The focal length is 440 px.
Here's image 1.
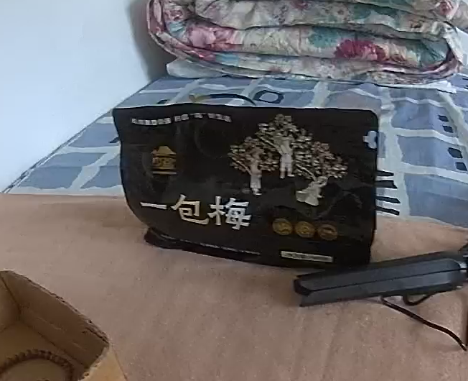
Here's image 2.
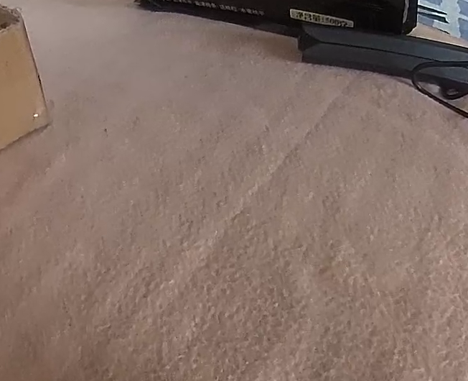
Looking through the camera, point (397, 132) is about 0.226 meters away.
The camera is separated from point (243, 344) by 0.131 meters.
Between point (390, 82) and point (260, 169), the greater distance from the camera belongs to point (390, 82).
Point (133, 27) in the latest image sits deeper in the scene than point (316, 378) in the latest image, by 0.211 meters.
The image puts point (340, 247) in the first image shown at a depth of 0.372 meters.
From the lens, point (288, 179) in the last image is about 0.191 meters away.
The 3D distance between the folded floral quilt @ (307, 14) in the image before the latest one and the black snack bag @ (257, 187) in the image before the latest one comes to 0.712 meters.
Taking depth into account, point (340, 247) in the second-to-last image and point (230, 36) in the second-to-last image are 0.758 meters apart.
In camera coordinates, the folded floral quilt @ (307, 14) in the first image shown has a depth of 0.948 meters.
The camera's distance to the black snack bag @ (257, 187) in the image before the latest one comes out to 0.381 meters.
